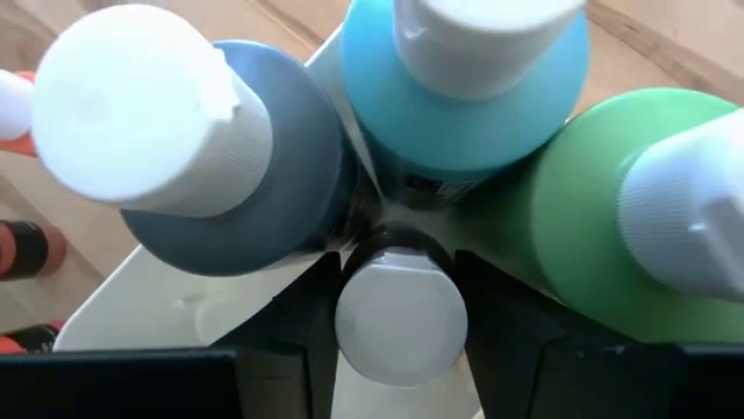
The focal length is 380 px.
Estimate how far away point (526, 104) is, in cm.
6.8
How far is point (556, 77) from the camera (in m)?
0.068
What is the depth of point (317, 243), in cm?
8.7
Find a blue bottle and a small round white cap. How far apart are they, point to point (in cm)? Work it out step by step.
Blue bottle: pixel (463, 70), depth ≈ 5.6 cm
Small round white cap: pixel (682, 185), depth ≈ 4.8 cm
Gap across the image ≈ 3.1 cm
Depth gap = 5.6 − 4.8 = 0.8 cm
Distance = √(gap across the image² + depth gap²) = √(3.1² + 0.8²) = 3.2 cm
